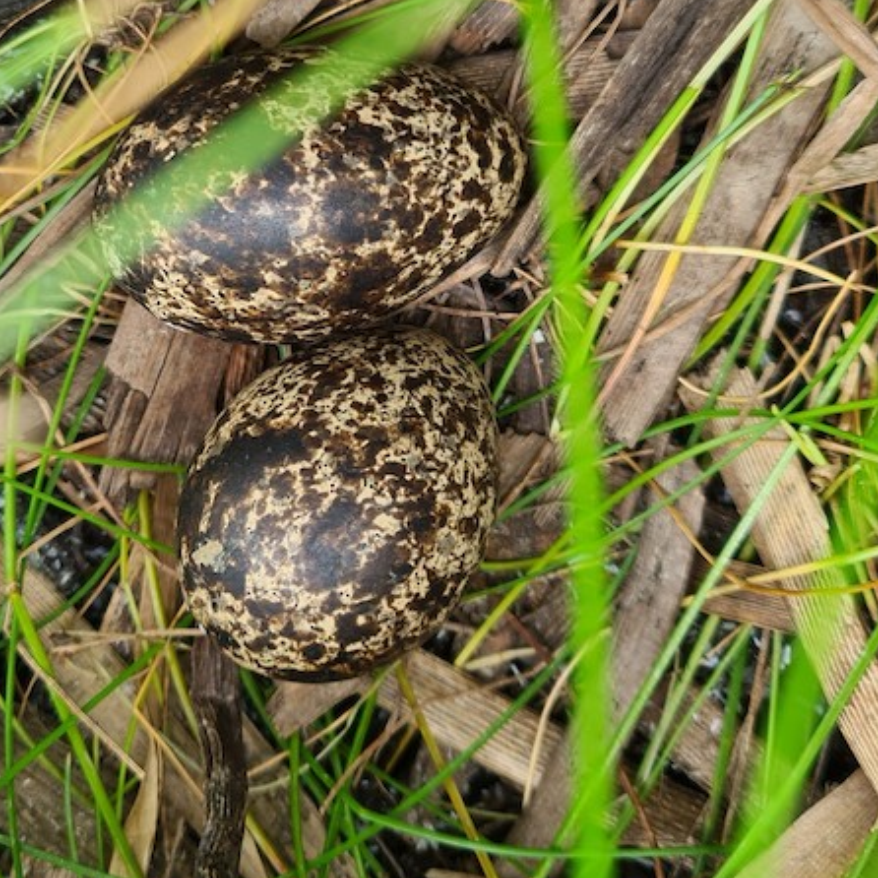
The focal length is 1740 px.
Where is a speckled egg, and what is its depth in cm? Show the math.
Pixel: (302, 193)
Endpoints: (105, 217), (520, 160)
Apparent span = sqrt((520 - 105)^2 + (217 - 160)^2) = 419 px
Actual span: about 3.5 cm
Distance = focal length * actual span / apparent span = 1740 * 3.5 / 419 = 14.5 cm
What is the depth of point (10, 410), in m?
0.16
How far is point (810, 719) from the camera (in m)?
0.15
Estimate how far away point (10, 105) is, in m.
0.16
